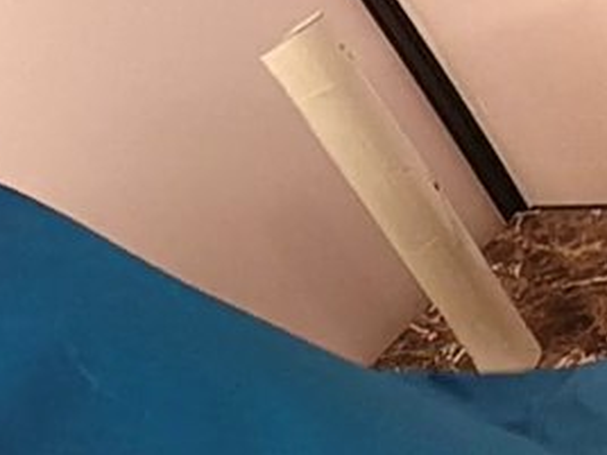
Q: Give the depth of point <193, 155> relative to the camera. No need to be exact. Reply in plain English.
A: Looking through the camera, point <193, 155> is about 90 centimeters away.
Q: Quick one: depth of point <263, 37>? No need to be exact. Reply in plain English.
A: The distance from the camera to point <263, 37> is 94 centimeters.
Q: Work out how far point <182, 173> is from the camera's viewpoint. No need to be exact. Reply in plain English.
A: In camera coordinates, point <182, 173> has a depth of 89 centimeters.
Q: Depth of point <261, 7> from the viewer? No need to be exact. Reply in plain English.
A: Point <261, 7> sits 94 centimeters from the camera.
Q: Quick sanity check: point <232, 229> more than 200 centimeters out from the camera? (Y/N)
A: N.
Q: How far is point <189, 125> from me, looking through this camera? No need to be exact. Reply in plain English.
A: In this image, the depth of point <189, 125> is roughly 90 centimeters.
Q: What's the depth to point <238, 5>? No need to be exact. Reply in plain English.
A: By my estimate, point <238, 5> is 92 centimeters from the camera.
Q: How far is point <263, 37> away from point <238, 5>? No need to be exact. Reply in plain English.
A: distance from point <263, 37> to point <238, 5> is roughly 5 centimeters
